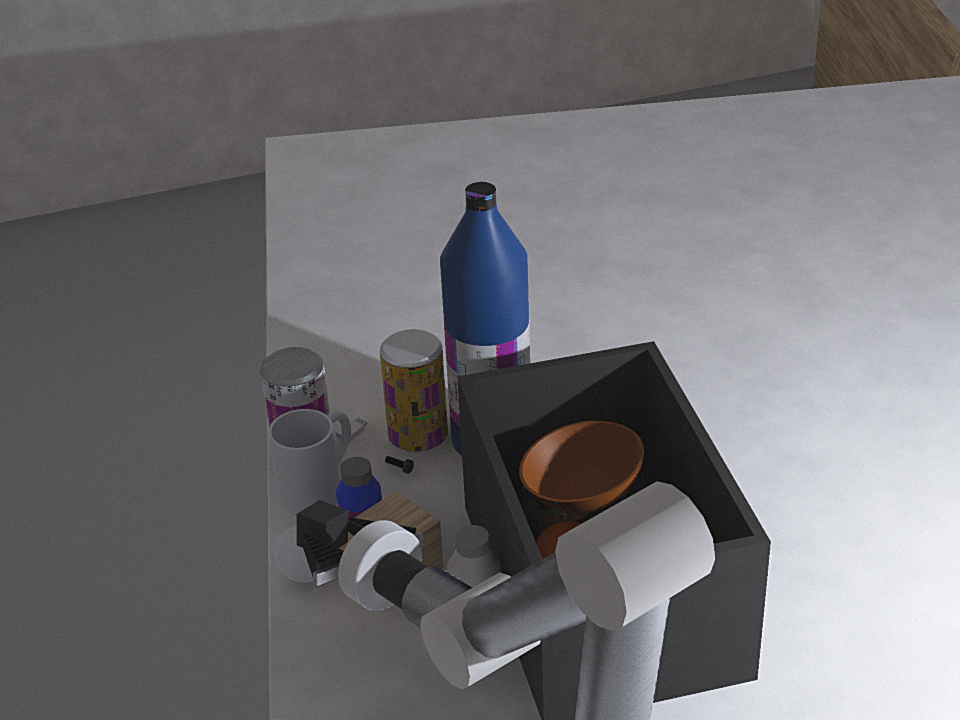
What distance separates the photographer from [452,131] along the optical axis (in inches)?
89.28

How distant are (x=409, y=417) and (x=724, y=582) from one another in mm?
452

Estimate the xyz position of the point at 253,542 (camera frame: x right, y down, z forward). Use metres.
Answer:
(-0.412, 0.332, 2.839)

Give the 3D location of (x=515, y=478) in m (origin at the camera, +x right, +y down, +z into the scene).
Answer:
(0.036, 0.121, 1.588)

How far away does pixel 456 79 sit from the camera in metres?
3.97

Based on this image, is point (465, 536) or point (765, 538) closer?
point (765, 538)

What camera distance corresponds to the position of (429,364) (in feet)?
5.31

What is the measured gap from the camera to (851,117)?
225.4 centimetres

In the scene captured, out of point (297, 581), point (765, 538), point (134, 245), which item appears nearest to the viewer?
point (765, 538)

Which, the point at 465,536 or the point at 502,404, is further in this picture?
the point at 502,404

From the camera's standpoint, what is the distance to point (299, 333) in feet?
6.14

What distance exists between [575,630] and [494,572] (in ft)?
0.40

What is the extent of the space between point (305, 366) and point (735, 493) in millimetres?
489

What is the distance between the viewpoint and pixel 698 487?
4.742 feet

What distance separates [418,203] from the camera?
2.11 m

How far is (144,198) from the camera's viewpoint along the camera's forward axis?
3.86 m

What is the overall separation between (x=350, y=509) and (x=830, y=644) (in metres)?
0.47
